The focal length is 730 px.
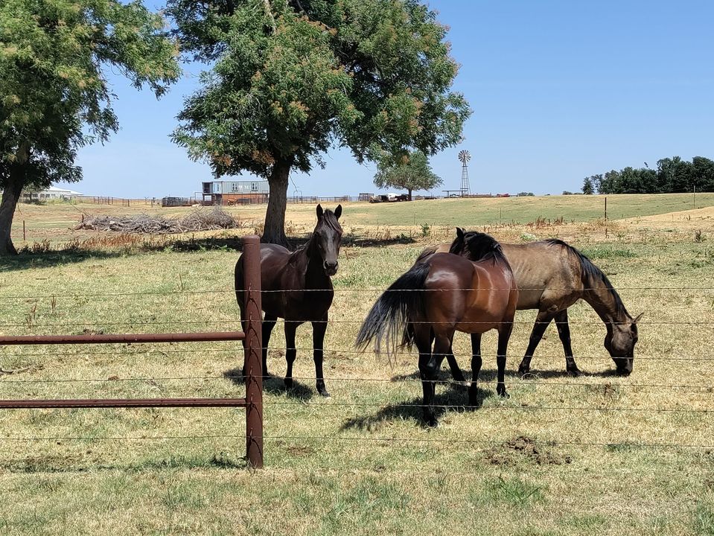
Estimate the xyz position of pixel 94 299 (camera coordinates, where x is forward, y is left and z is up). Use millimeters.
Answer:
(15672, 5618, -678)

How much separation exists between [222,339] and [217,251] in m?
19.6

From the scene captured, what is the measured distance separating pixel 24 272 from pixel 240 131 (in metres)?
8.81

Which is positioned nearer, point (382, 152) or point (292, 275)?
point (292, 275)

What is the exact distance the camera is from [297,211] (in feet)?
234

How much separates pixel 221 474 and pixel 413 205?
64500mm

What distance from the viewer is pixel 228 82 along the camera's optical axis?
26.1m

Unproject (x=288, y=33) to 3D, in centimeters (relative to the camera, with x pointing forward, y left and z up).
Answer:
(2598, 243, 832)

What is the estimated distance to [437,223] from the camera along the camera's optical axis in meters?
43.9

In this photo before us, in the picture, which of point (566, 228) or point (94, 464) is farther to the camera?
point (566, 228)

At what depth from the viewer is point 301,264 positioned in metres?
9.66

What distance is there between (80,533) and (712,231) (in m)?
24.5

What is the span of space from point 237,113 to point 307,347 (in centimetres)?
1522

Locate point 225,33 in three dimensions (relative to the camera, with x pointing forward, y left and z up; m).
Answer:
(26.77, 4.80, 8.60)

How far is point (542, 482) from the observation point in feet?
19.7

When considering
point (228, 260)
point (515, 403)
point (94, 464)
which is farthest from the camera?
point (228, 260)

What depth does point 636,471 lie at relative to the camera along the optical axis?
251 inches

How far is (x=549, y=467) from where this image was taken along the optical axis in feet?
21.5

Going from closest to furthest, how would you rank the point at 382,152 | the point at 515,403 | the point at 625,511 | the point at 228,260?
the point at 625,511
the point at 515,403
the point at 228,260
the point at 382,152

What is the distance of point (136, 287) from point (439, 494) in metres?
13.5

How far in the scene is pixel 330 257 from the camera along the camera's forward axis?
8773 millimetres

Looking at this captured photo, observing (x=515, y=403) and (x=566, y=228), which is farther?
(x=566, y=228)

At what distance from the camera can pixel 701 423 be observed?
7816mm
